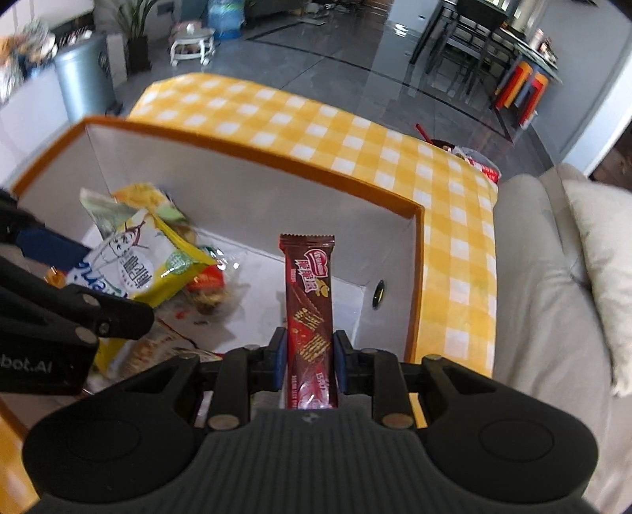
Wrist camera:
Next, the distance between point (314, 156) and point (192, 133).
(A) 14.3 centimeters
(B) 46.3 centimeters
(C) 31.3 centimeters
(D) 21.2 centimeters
(D) 21.2 centimeters
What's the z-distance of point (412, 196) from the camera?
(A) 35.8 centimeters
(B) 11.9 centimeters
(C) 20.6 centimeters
(A) 35.8 centimeters
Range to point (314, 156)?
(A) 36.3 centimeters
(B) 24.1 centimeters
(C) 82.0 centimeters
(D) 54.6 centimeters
(A) 36.3 centimeters
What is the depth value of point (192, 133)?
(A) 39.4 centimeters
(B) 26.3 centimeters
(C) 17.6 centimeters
(C) 17.6 centimeters
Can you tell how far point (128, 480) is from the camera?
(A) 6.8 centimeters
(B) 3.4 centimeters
(B) 3.4 centimeters
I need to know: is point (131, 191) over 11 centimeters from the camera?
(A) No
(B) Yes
(B) Yes
